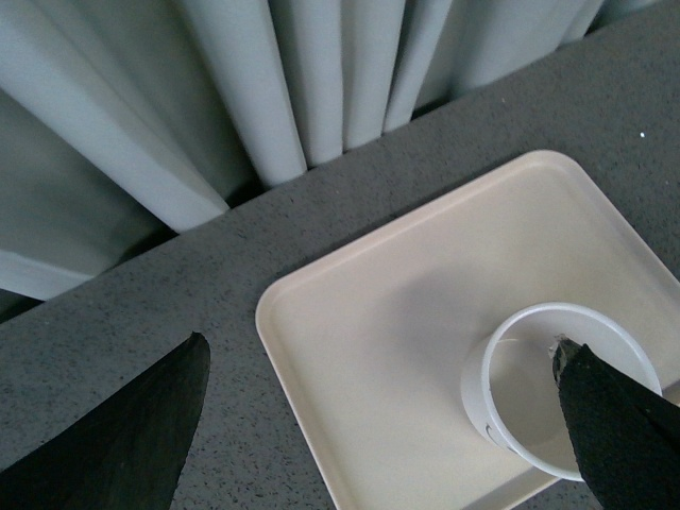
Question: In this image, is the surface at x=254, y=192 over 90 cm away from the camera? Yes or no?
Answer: no

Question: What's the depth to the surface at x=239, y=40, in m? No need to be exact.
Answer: 0.24 m

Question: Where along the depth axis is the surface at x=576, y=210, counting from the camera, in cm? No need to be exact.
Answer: 36 cm

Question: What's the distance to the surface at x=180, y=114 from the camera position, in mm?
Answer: 305 mm

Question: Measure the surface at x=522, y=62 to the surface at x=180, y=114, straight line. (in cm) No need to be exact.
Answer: 33 cm

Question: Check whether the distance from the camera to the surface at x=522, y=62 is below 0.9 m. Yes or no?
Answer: yes

